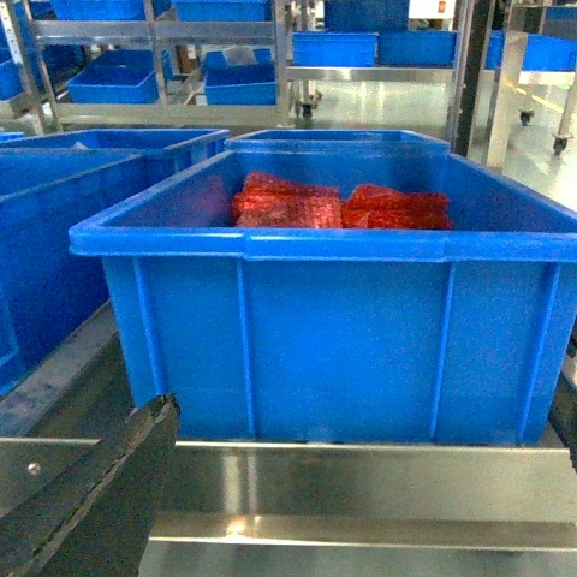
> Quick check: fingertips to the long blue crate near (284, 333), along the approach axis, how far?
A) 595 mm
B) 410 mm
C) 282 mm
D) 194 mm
D
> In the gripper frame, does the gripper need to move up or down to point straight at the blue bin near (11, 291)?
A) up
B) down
B
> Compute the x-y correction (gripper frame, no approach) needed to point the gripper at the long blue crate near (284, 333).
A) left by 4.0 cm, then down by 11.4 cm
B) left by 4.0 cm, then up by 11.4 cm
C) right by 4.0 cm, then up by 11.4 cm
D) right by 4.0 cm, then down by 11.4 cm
A
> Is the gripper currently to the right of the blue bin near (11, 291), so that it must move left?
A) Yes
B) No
A
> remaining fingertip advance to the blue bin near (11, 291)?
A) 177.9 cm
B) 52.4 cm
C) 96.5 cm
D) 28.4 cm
D
